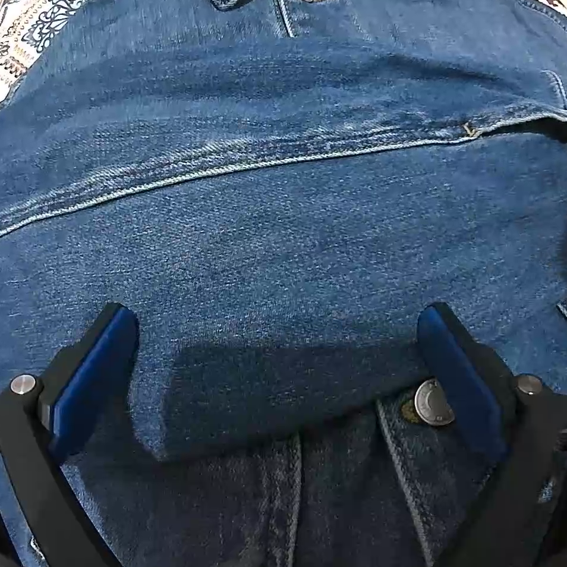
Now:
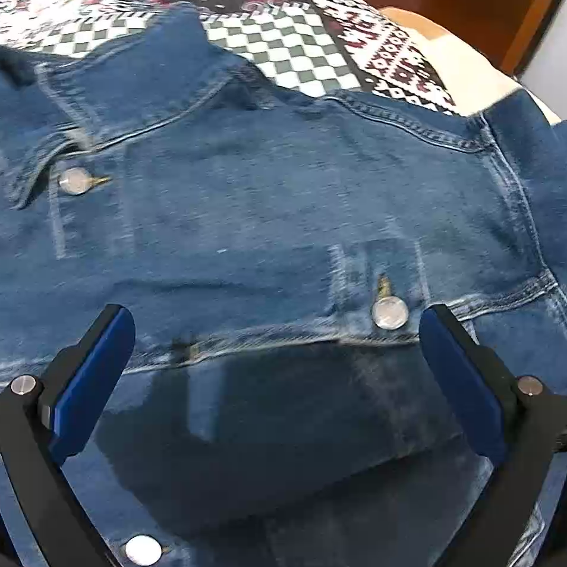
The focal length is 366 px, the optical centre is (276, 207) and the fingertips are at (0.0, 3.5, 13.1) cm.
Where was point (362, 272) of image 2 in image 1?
out of view
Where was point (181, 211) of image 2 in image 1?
[411, 32]
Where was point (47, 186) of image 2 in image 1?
out of view
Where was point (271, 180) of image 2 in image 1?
[474, 30]
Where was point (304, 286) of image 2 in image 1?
[536, 91]
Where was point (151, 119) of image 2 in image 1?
out of view
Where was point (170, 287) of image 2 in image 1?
[433, 72]
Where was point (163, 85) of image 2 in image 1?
out of view
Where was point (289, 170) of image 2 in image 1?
[484, 27]
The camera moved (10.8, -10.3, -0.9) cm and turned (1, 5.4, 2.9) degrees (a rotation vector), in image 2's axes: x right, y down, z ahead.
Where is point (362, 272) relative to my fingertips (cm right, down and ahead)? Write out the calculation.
Match in image 1: out of view, so can't triangulate
Estimated depth ≈ 17.4 cm
Right of the camera ≈ 4.2 cm
Down from the camera ≈ 3.2 cm
From the fingertips = (right, down, depth) - fingertips = (4.2, 3.2, 17.4) - (0.0, 3.5, 13.1) = (4.2, -0.3, 4.3) cm
Between the fingers? no
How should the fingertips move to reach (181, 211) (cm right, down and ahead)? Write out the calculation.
Match in image 1: (411, 32)
Lens distortion: too large to triangulate
Estimated depth ≈ 19.8 cm
Right of the camera ≈ -5.3 cm
Down from the camera ≈ 0.2 cm
From the fingertips = (right, down, depth) - fingertips = (-5.3, 0.2, 19.8) - (0.0, 3.5, 13.1) = (-5.3, -3.3, 6.7) cm
Between the fingers? no
